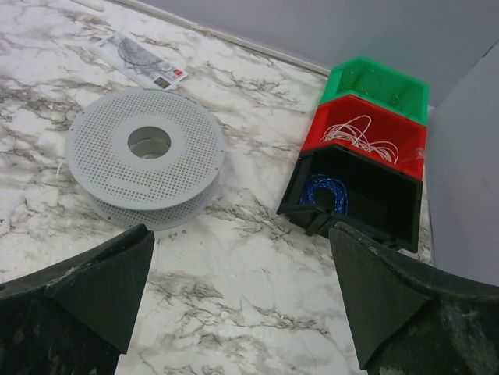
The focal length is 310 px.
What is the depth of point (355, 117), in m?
0.537
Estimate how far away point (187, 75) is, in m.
0.574
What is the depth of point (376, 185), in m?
0.473
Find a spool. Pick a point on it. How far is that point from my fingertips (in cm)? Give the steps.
Where the fingertips would meet: at (239, 229), depth ≈ 14.9 cm
Spool: at (146, 148), depth ≈ 43.5 cm
Ahead = object depth - fingertip depth = 43.5 - 14.9 = 28.6 cm
Right of the fingertips ≈ -14.5 cm
Down from the fingertips ≈ -7.8 cm
Straight-line distance = √(ahead² + right² + down²) = √(28.6² + (-14.5)² + (-7.8)²) = 33.0 cm
